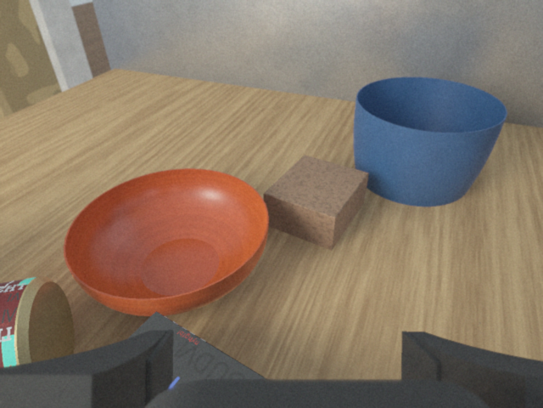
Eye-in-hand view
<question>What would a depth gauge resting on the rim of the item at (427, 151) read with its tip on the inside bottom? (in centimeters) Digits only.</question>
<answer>8.4</answer>
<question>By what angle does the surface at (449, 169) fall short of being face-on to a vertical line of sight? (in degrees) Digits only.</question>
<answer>85</answer>
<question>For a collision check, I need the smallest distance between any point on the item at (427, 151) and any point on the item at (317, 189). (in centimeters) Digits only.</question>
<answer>1.6</answer>
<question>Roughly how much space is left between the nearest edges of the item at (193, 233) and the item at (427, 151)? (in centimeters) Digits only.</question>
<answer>13.1</answer>
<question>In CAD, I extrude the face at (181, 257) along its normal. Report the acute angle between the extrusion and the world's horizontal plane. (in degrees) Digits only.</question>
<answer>90</answer>
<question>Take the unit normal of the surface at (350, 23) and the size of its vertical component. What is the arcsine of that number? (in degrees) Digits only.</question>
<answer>0</answer>
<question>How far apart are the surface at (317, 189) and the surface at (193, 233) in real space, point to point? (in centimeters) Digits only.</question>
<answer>12.4</answer>
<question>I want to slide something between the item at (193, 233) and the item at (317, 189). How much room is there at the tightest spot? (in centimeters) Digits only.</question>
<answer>1.4</answer>
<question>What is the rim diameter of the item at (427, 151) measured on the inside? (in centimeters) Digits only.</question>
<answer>14.2</answer>
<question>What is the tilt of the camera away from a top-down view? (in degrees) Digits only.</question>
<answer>53</answer>
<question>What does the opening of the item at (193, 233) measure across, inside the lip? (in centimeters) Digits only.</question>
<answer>15.2</answer>
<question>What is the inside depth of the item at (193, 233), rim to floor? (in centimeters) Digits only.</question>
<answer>4.9</answer>
